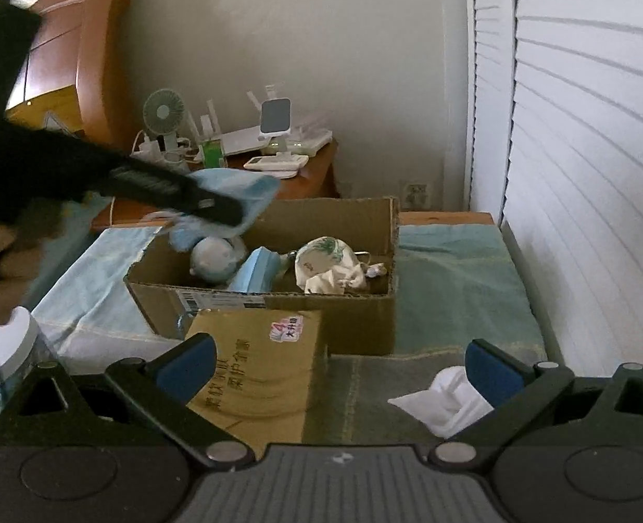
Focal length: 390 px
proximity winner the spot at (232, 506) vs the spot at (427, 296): the spot at (232, 506)
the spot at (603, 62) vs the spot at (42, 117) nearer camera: the spot at (603, 62)
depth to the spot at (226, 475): 0.052 m
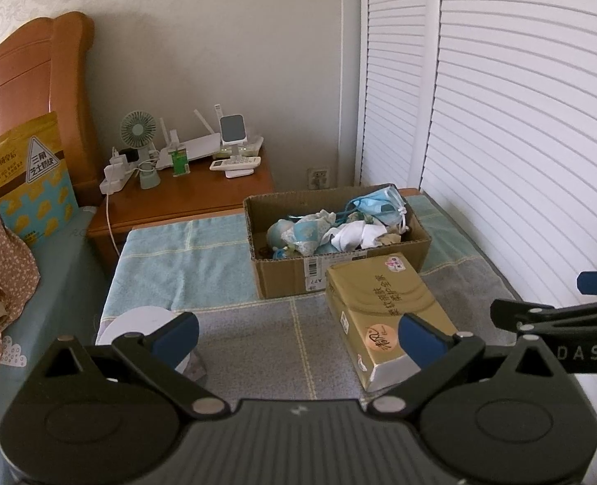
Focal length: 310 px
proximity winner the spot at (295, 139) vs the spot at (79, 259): the spot at (79, 259)
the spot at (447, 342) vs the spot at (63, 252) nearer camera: the spot at (447, 342)
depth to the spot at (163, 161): 0.846 m
